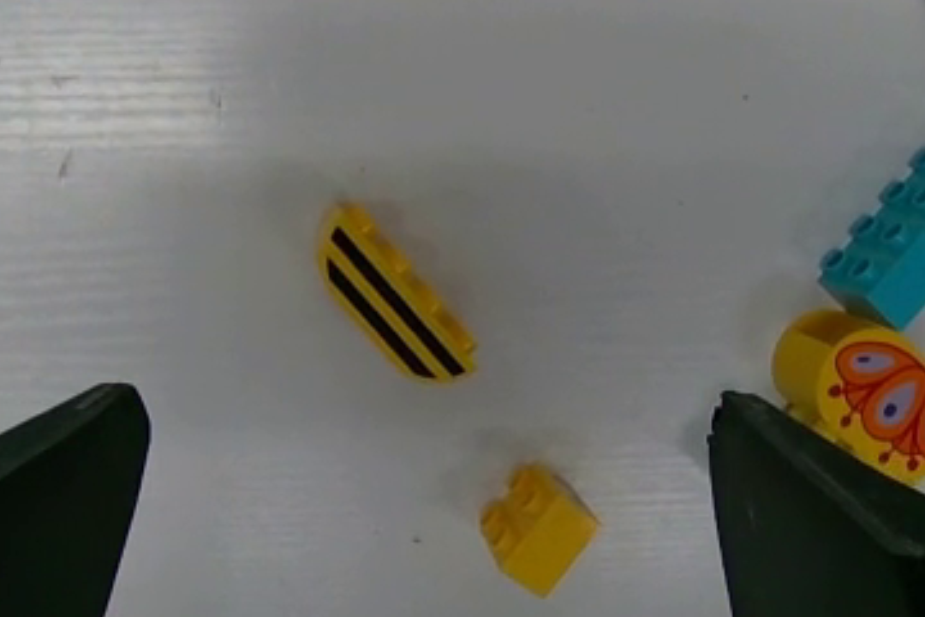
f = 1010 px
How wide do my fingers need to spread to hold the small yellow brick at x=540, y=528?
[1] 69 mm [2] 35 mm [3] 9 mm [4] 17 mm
[2]
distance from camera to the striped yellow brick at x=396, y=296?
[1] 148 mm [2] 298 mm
[2]
